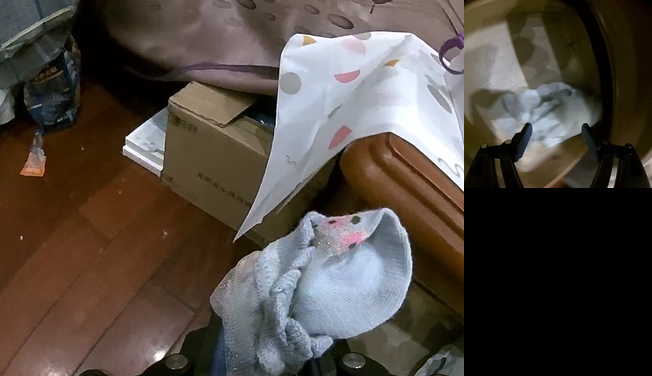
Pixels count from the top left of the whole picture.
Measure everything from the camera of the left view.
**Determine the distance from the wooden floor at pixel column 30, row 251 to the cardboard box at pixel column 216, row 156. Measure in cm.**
43.0 cm

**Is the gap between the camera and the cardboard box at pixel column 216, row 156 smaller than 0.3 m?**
no

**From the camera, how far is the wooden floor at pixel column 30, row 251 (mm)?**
495 mm

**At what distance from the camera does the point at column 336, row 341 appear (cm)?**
7.8 cm

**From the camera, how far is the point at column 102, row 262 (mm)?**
523 mm

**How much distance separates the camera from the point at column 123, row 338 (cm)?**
44.7 cm

